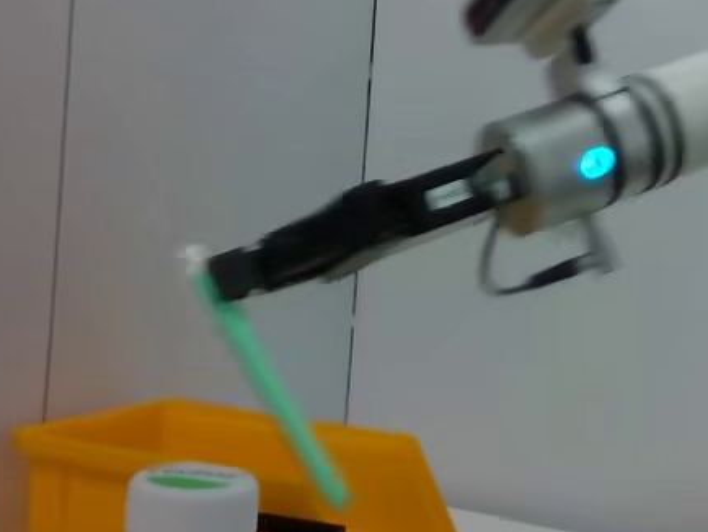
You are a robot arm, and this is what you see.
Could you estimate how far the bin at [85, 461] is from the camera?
Close to 533 millimeters.
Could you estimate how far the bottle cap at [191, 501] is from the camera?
Close to 231 millimeters.
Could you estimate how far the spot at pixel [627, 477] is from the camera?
Close to 860 millimeters.
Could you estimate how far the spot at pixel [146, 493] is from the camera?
Close to 233 millimeters.
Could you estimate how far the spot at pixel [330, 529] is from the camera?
Close to 450 millimeters.
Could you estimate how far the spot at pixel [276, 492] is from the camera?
Close to 488 millimeters.
